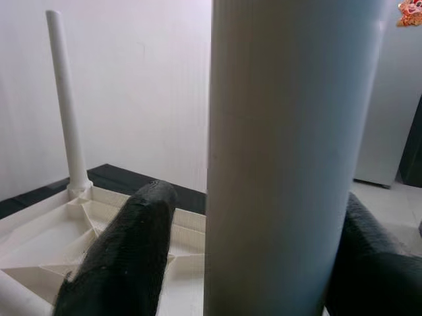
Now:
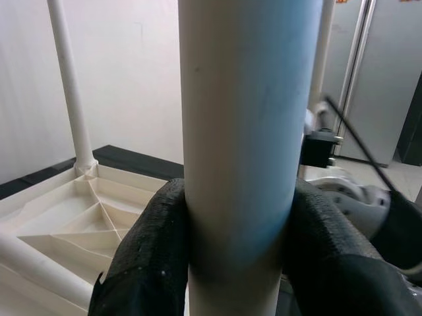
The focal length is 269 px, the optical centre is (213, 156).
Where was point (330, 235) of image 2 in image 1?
on the gripper
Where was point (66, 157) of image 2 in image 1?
[63, 175]
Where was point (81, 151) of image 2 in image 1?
[75, 172]
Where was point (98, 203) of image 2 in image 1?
[92, 229]
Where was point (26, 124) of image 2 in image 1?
[20, 144]
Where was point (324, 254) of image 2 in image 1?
on the gripper
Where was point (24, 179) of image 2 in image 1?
[17, 199]
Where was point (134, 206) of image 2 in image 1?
hidden
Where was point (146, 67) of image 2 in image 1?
[147, 86]
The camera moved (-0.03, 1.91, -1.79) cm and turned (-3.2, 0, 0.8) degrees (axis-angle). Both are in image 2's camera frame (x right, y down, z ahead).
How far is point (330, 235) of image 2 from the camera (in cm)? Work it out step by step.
In image 1: it moves with the camera, so can't triangulate
Estimated depth ≈ 6.0 cm
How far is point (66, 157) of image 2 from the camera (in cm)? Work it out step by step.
In image 1: (63, 175)
Lens distortion: small
Without the rotation = (63, 175) rotated by (3.2, 0, -0.8) degrees = (64, 162)
Shift in y = 162 − 157 = 5 px, too small to triangulate
Estimated depth ≈ 67.4 cm
